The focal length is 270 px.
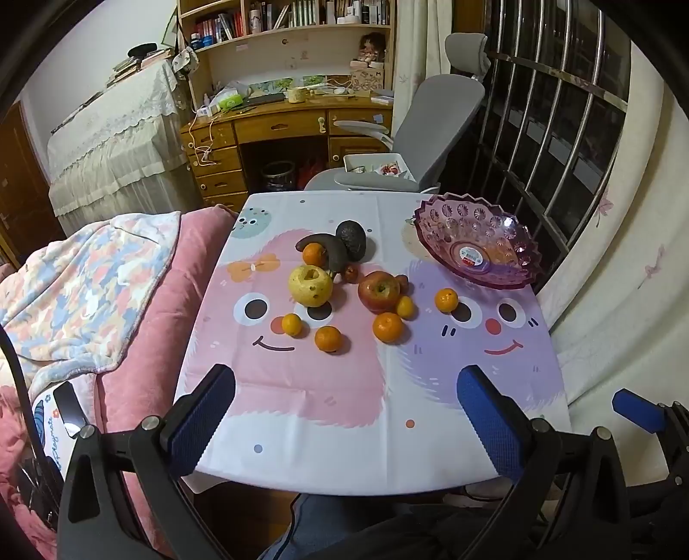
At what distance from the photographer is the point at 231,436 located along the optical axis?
31.6cm

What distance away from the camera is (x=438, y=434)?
31.5 centimetres

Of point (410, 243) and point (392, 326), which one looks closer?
point (392, 326)

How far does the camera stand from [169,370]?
0.539 metres

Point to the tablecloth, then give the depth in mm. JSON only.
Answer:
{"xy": [301, 401], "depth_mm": 352}

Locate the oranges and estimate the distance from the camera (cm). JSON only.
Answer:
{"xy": [388, 328], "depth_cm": 38.4}

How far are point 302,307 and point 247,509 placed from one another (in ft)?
3.053

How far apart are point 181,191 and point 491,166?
1639mm

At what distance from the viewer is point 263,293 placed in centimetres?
46.7

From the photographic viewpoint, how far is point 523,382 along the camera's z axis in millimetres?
345

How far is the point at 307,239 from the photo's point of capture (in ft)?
1.674

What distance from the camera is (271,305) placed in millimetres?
451

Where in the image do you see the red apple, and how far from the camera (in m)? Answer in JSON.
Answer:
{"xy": [379, 290], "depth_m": 0.410}

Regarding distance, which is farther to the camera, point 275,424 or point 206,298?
point 206,298

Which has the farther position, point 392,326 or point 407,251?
point 407,251

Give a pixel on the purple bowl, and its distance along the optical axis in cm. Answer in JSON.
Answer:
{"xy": [435, 228], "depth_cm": 52.1}

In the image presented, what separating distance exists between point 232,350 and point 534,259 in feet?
1.922

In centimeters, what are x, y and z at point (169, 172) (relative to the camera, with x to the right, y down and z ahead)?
(-102.0, -70.1, 119.4)

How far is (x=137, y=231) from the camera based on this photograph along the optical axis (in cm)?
78.2

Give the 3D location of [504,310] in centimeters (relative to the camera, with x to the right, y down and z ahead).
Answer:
(30.1, 3.4, 43.1)

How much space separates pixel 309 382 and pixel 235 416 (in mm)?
124
